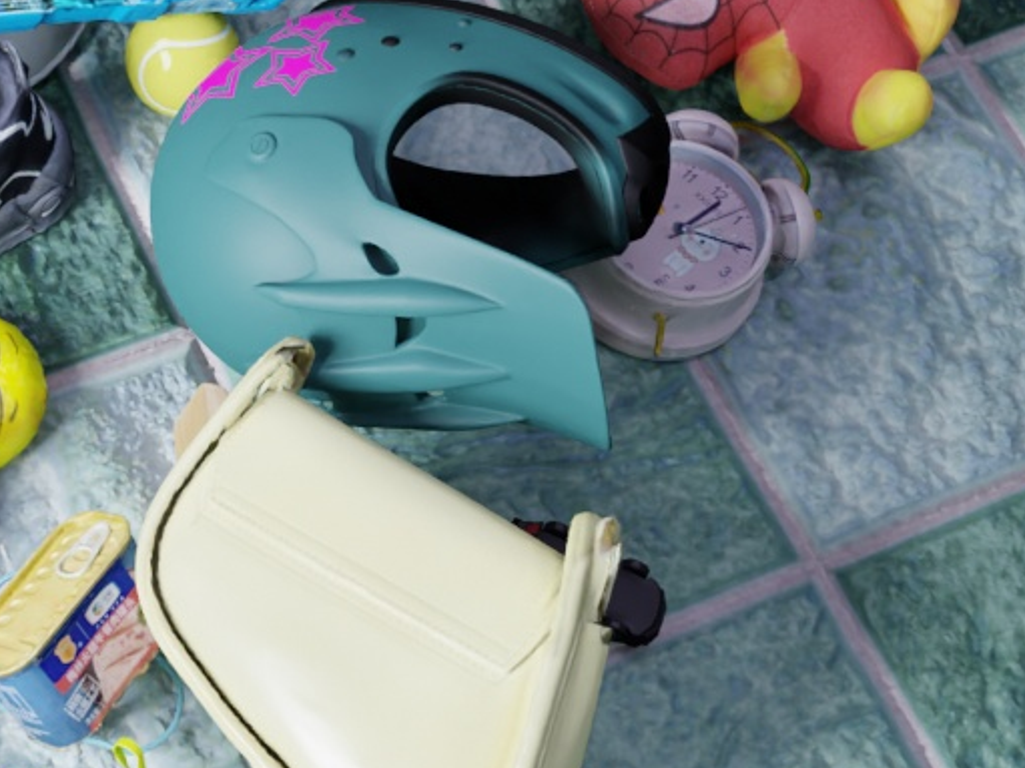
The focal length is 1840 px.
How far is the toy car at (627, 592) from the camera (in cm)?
94.1
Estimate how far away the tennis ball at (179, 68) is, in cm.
103.4
